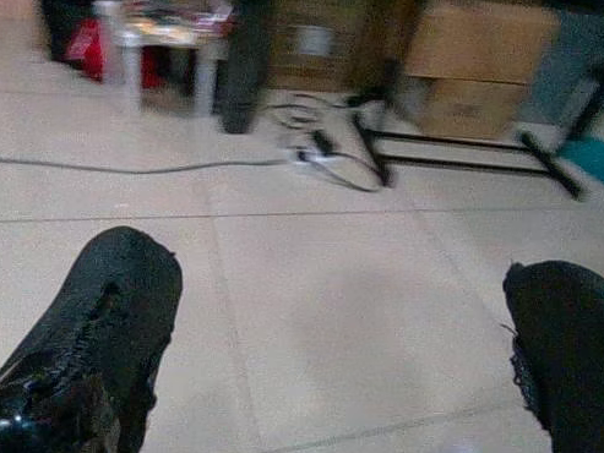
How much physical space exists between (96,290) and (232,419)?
774 millimetres

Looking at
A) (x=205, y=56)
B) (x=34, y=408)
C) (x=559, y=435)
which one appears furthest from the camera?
(x=205, y=56)

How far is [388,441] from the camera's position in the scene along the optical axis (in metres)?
0.806

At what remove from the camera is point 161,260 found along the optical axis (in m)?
0.094

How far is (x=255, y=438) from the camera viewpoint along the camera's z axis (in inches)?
30.35

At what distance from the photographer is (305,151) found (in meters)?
1.296

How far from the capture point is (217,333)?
2.929ft

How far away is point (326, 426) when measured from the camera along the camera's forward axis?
31.68 inches

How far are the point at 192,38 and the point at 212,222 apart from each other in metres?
0.454

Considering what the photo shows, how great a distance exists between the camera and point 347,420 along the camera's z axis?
0.820m

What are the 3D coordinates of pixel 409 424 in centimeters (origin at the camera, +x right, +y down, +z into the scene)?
(18.1, 33.1, 83.2)

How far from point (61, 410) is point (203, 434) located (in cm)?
77.3

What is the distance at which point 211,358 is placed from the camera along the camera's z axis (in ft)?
2.810

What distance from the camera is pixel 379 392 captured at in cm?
86.6

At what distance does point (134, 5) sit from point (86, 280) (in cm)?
125.3

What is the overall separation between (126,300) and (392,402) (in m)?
0.854

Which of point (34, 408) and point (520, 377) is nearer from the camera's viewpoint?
point (34, 408)

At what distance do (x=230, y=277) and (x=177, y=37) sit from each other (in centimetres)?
60.2

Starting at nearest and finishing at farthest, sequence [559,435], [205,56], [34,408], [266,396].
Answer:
[34,408] < [559,435] < [266,396] < [205,56]

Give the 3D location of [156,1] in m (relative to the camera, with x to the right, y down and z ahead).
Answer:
(-0.338, -0.522, 1.159)

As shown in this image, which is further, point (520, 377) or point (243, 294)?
point (243, 294)

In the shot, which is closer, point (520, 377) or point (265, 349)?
point (520, 377)

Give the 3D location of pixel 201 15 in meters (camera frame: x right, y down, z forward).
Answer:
(-0.239, -0.505, 1.191)
